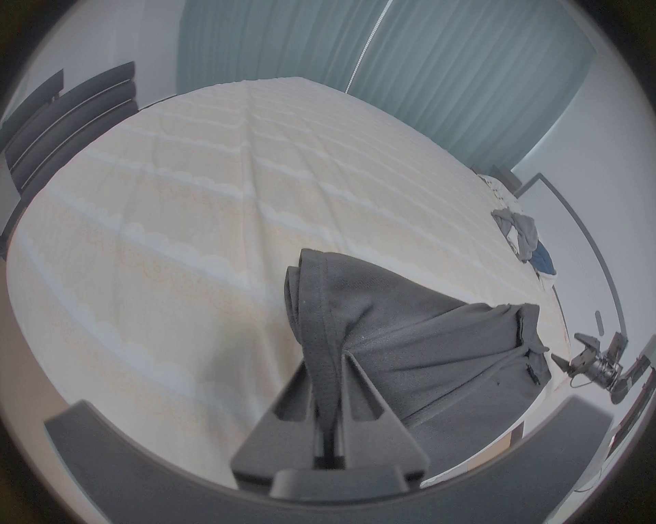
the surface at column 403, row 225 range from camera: 0.223 m
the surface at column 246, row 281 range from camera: 0.117 m
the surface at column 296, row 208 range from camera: 0.170 m
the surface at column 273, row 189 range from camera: 0.171 m
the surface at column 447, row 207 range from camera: 0.330 m
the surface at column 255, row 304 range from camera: 0.112 m
